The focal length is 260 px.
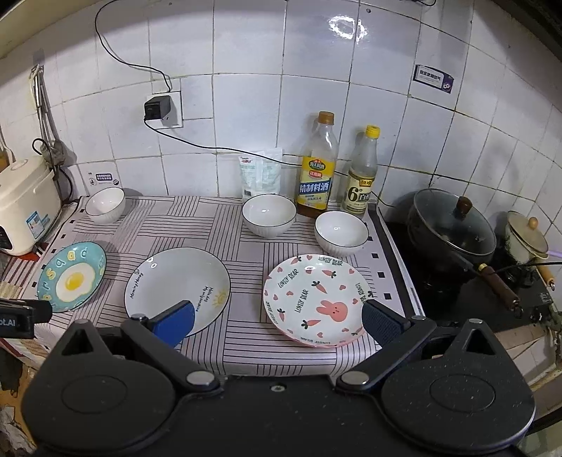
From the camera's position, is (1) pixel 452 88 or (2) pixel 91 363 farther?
(1) pixel 452 88

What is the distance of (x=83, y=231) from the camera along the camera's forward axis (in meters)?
0.560

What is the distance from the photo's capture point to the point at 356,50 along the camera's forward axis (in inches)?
17.72

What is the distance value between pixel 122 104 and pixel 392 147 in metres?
0.719

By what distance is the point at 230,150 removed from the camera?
0.610m

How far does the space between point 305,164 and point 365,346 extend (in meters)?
0.420

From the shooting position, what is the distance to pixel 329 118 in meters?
0.521

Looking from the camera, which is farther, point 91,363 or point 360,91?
point 360,91

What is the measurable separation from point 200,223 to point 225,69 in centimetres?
37.8

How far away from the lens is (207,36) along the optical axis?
41.1cm

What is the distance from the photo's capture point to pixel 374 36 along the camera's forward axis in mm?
420

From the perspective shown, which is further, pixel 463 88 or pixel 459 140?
pixel 459 140

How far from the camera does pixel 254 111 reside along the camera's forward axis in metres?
0.546

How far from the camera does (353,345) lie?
40.4 centimetres

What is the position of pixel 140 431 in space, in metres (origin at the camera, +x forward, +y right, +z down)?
(0.034, -0.026, 0.037)

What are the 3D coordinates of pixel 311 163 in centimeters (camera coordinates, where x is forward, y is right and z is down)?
(57.6, 8.6, -18.1)

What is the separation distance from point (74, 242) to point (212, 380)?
702 mm

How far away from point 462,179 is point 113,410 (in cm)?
93.3

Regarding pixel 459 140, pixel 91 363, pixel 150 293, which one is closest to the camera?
pixel 91 363

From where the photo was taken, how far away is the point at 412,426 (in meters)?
0.035

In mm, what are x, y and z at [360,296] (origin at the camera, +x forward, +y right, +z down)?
(478, 170, 109)

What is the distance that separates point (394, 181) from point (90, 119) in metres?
0.880

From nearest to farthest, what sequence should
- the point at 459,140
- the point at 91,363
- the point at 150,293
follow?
the point at 91,363, the point at 150,293, the point at 459,140
